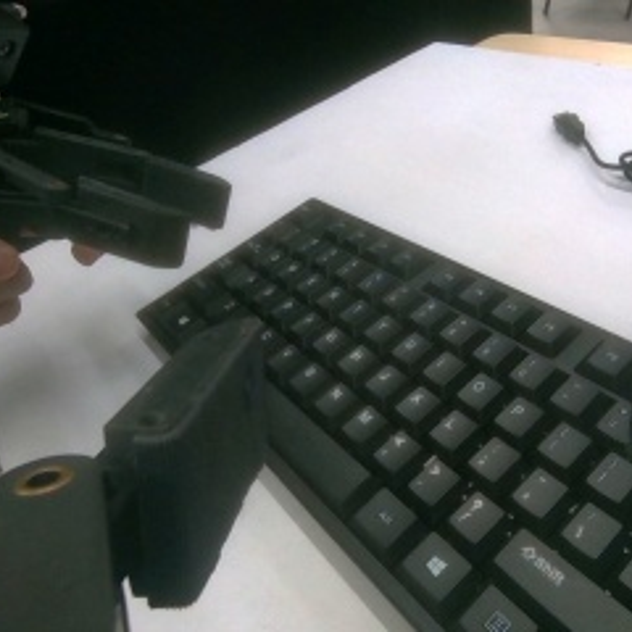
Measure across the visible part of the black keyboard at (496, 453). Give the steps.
Physical size ≈ 12.6 cm
Opposite edges: (365, 570), (625, 340)
Apparent size = sqrt((625 - 365)^2 + (570 - 340)^2) = 347 px
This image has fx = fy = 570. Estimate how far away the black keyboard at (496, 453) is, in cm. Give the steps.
Depth = focal length * physical size / apparent size = 570 * 12.6 / 347 = 20.7 cm
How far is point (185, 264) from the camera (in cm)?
37.0
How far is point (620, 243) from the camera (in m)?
0.295
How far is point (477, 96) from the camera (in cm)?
47.2
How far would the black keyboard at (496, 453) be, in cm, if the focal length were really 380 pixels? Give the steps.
Depth = focal length * physical size / apparent size = 380 * 12.6 / 347 = 13.8 cm
